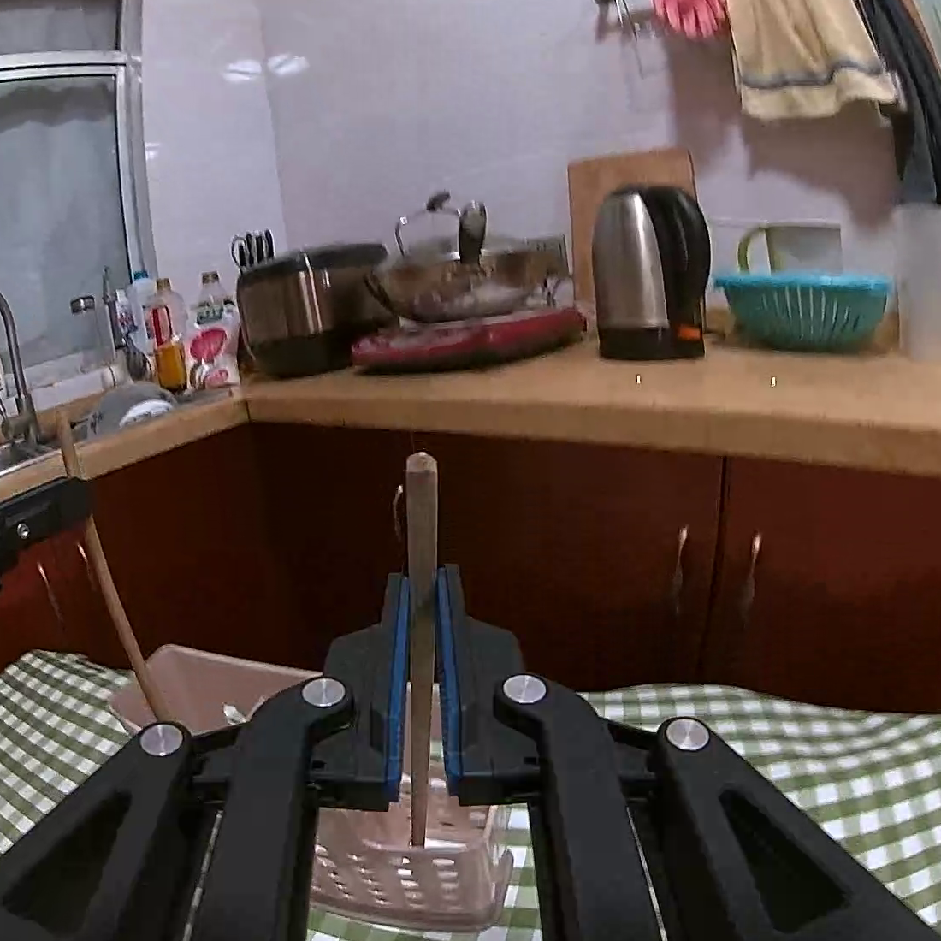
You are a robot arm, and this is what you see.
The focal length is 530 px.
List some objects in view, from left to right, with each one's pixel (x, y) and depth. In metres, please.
silver rice cooker: [302, 311]; 0.885 m
pink plastic basket: [366, 866]; 0.179 m
red induction cooker: [470, 343]; 0.683 m
wooden cutting board: [591, 180]; 0.858 m
electric kettle: [651, 256]; 0.563 m
teal plastic basket: [780, 310]; 0.542 m

